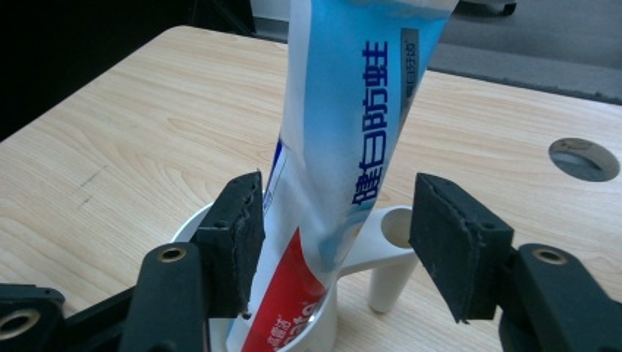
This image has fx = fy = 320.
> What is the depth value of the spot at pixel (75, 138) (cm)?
The depth is 35 centimetres.
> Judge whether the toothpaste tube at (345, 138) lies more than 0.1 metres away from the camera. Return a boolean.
false
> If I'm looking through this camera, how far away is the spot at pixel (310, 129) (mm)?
That's 71 millimetres.
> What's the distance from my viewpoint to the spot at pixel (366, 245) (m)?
Maybe 0.13 metres.
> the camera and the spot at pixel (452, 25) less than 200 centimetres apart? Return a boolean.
true
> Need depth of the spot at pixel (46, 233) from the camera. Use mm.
It's about 270 millimetres away.
